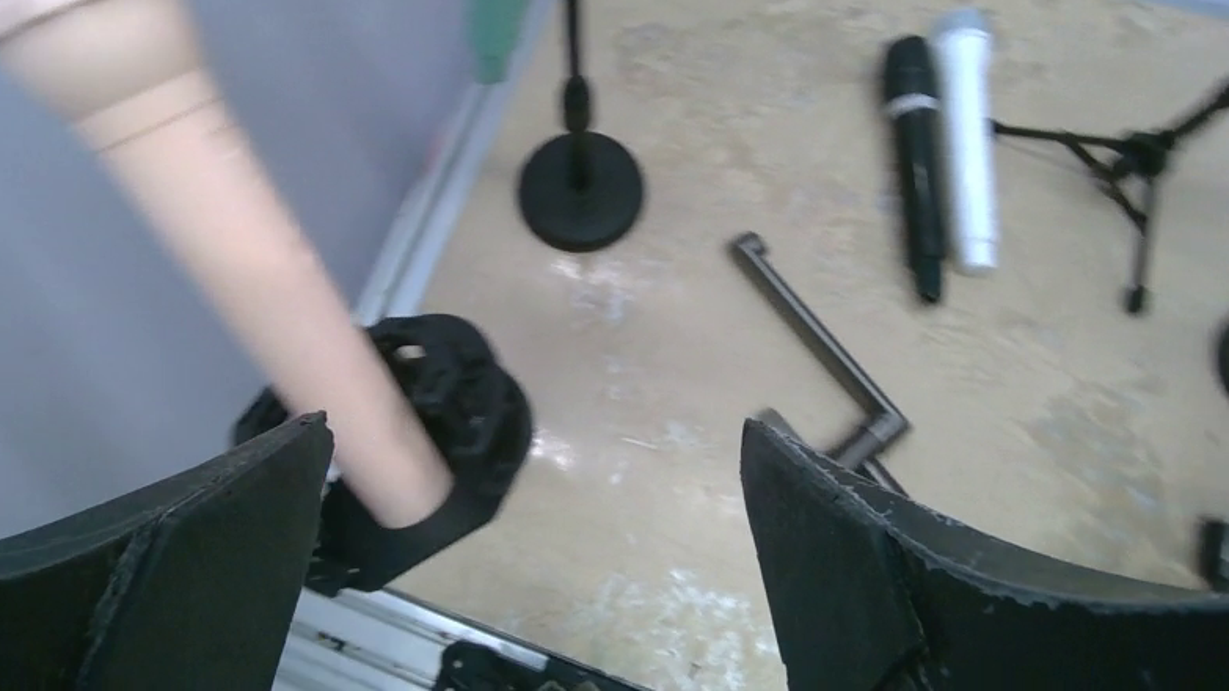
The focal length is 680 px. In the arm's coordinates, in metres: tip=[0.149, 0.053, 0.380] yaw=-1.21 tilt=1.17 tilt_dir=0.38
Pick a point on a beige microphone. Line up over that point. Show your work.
Beige microphone: at (71, 7)
Where the gripper would land: (587, 514)
Gap right in the picture: about -0.101 m
Gap up in the picture: about 0.088 m
Picture right, in the arm's axes = (cos(yaw), sin(yaw)) = (cos(-1.21), sin(-1.21)) = (0.353, -0.936)
Picture up, in the arm's axes = (-sin(yaw), cos(yaw)) = (0.936, 0.353)
Move = gap right * picture right + gap up * picture up = -0.101 * (0.353, -0.936) + 0.088 * (0.936, 0.353) = (0.047, 0.126) m
Goal = tip + move = (0.149, 0.053) + (0.047, 0.126) = (0.196, 0.179) m
Length of the move = sqrt(0.047^2 + 0.126^2) = 0.134 m
Lined up before the move (within 0.02 m)? 0.134 >= 0.02, so no
